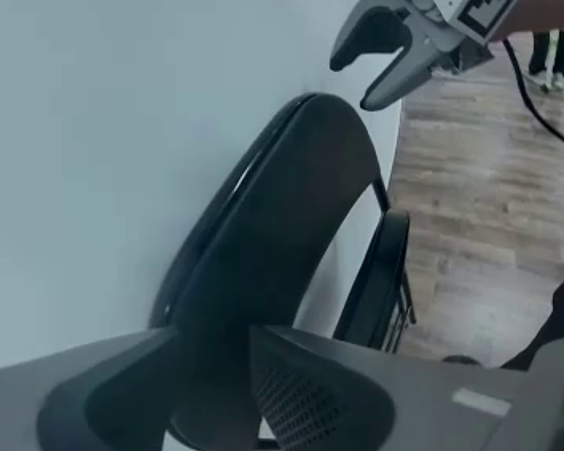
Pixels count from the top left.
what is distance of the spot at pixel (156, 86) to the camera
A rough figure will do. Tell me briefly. Looks like 0.14 m.
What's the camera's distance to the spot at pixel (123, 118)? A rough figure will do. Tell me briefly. Somewhere near 0.12 m.
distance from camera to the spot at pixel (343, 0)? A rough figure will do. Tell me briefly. I'd estimate 0.37 m.
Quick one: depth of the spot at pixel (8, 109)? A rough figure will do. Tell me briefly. About 0.06 m from the camera.
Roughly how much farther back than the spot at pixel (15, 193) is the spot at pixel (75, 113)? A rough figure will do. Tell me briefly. Something like 0.02 m.
